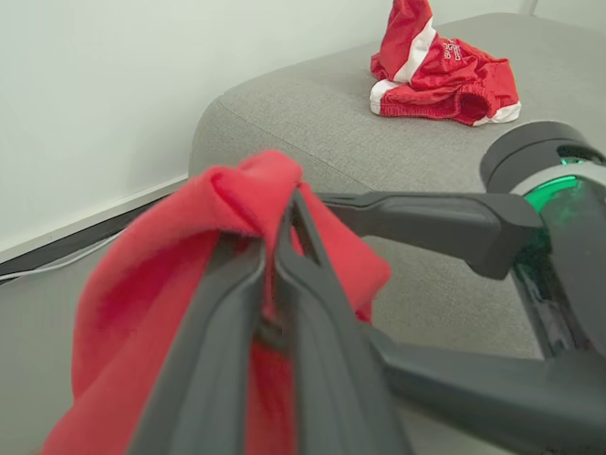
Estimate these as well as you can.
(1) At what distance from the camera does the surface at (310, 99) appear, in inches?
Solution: 24.8 inches
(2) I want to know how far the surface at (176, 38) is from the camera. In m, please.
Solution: 0.722 metres
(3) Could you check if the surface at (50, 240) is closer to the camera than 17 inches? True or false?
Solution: False
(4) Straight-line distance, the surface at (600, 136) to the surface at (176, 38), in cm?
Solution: 64.1 centimetres
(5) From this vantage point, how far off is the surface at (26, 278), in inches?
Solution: 29.2 inches
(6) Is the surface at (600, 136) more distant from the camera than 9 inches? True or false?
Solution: True
